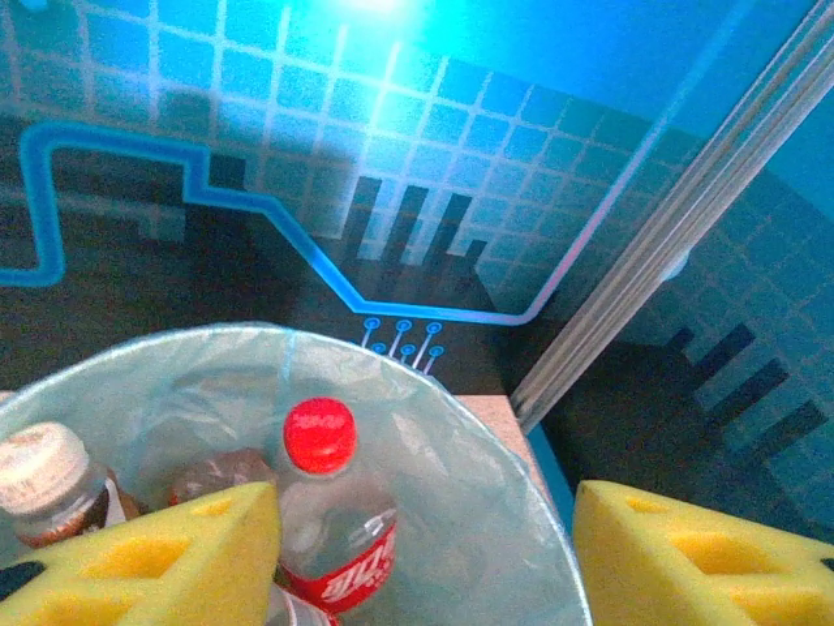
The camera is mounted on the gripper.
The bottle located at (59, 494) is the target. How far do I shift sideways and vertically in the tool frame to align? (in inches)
5.5 in left, 2.9 in down.
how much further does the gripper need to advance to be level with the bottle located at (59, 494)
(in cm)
7.4 cm.
